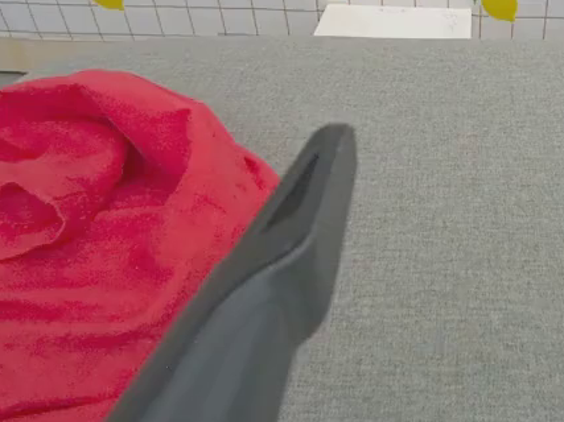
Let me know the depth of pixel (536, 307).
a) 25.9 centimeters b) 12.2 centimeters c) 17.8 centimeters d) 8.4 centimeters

a

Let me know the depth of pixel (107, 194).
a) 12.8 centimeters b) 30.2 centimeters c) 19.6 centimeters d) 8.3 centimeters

b

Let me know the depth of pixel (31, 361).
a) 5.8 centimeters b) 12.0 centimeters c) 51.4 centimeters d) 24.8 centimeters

d

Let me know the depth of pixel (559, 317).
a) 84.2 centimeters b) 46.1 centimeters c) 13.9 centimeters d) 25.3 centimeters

d

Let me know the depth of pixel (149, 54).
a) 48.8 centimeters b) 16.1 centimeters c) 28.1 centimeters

a

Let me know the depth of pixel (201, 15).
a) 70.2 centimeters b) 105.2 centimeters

b

